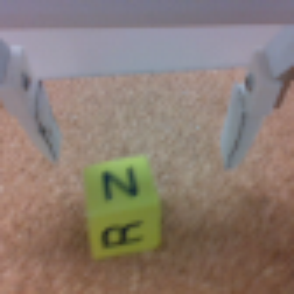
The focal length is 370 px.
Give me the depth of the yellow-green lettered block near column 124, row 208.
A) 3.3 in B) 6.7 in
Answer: B) 6.7 in
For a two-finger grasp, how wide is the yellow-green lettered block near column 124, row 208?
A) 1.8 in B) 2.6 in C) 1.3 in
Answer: C) 1.3 in
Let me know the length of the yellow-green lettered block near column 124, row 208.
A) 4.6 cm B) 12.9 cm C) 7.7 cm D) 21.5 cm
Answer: A) 4.6 cm
